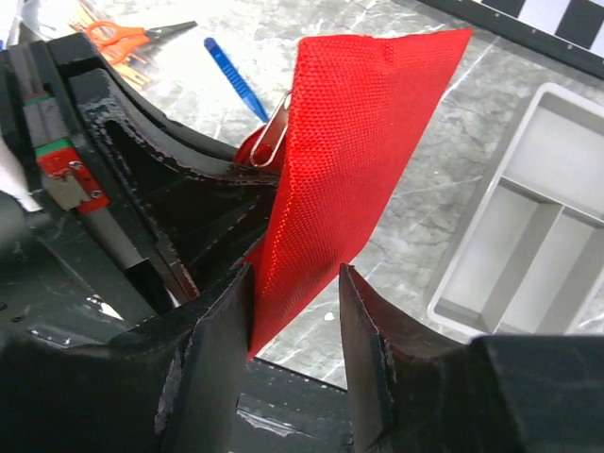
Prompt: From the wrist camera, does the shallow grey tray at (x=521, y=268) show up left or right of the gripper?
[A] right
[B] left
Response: [A] right

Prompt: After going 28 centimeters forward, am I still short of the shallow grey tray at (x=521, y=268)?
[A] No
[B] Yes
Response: [A] No

